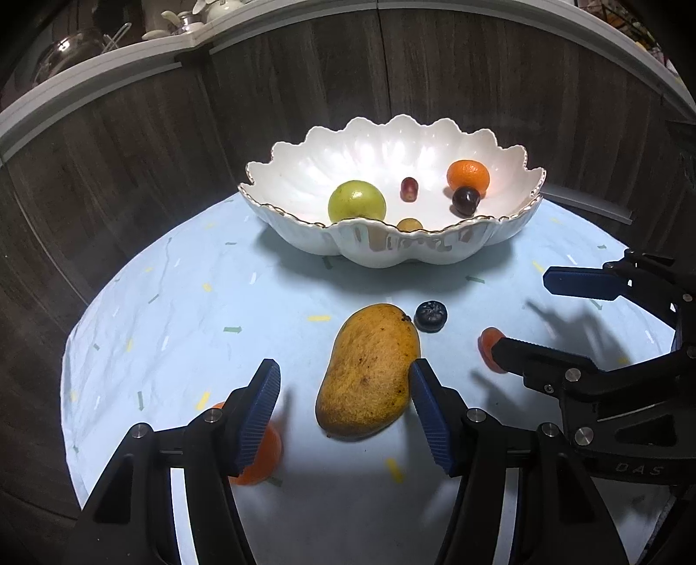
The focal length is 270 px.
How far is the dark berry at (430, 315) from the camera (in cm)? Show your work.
True size ≈ 2.0 cm
Opposite edges: (430, 300), (430, 332)
Size in the image = 332 − 300 = 32 px
Depth = focal length × true size / size in the image = 270 × 2.0 / 32 = 16.9 cm
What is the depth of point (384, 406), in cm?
11.3
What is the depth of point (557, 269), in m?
0.127
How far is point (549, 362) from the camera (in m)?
0.084
